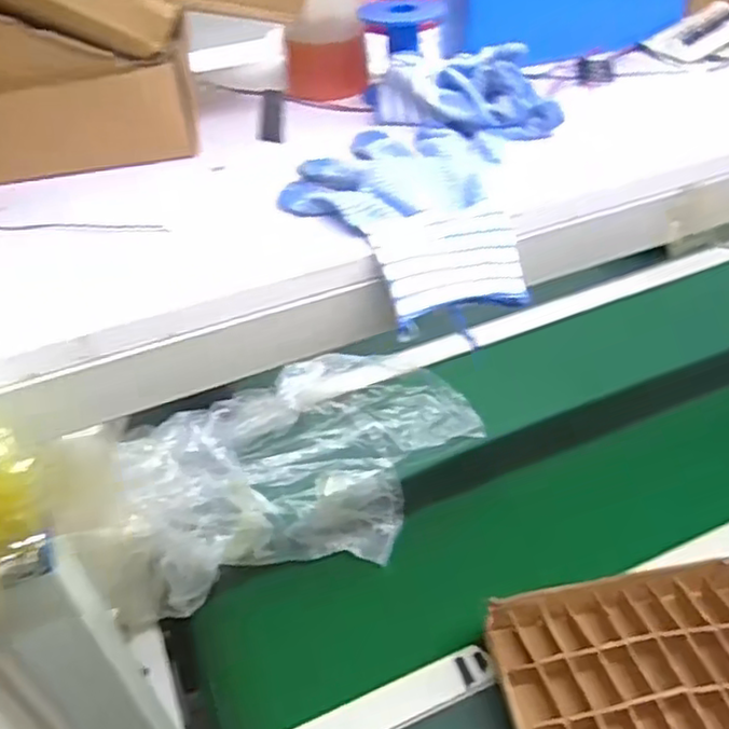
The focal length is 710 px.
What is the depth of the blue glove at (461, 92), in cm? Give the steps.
Edges: (382, 78), (563, 120)
Actual span: about 12.7 cm
Span in the image = sqrt((563 - 382)^2 + (120 - 78)^2) = 186 px
Depth = focal length * actual span / span in the image = 710 * 12.7 / 186 = 48.5 cm
